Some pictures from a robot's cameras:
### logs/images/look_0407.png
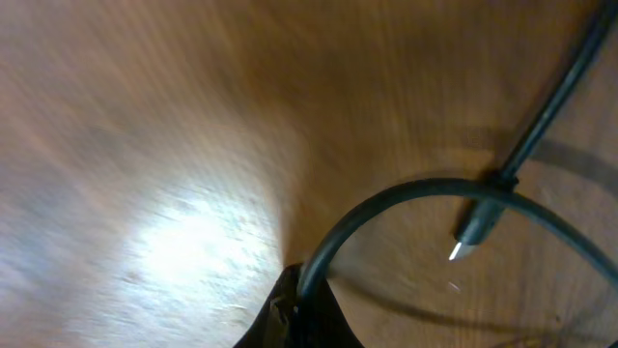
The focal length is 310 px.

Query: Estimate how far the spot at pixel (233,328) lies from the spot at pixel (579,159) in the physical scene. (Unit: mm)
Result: Approx. 117mm
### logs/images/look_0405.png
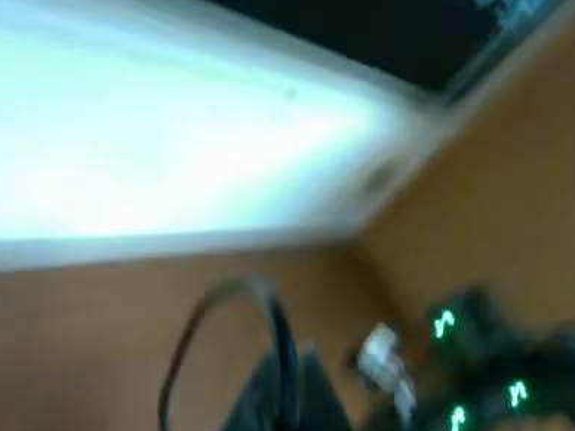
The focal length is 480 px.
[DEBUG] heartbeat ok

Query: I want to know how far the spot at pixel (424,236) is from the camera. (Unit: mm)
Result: Approx. 1154mm
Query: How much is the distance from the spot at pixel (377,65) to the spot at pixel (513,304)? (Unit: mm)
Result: Approx. 581mm
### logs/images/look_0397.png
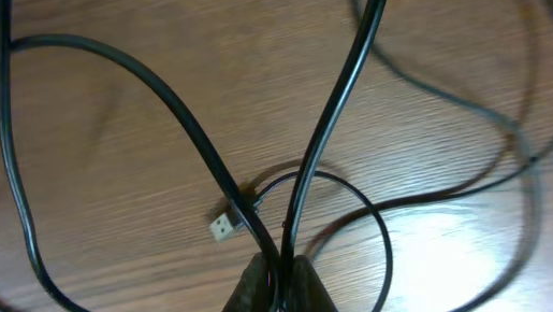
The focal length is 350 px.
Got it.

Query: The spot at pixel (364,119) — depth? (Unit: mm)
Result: Approx. 203mm
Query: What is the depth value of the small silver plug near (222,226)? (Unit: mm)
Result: Approx. 213mm
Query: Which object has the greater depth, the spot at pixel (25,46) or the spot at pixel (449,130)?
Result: The spot at pixel (449,130)
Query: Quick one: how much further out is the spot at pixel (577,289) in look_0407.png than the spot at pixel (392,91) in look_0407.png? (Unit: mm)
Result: Approx. 50mm
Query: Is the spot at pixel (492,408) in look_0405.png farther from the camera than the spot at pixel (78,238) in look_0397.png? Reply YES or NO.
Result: YES
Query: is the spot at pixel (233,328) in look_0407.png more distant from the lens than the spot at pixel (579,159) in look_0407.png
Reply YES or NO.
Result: YES
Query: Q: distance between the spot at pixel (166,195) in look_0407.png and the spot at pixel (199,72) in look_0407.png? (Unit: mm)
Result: Approx. 32mm
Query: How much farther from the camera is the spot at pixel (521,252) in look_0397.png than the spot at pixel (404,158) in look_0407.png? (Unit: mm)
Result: 160mm
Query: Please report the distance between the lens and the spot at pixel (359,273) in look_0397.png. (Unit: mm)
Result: Approx. 231mm
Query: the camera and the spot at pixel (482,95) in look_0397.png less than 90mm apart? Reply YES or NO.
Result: NO
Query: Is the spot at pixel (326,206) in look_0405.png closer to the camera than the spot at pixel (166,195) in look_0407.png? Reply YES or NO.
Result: NO
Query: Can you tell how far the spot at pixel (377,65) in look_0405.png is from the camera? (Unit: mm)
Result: Approx. 842mm
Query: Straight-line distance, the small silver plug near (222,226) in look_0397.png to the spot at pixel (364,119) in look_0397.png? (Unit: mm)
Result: Approx. 106mm
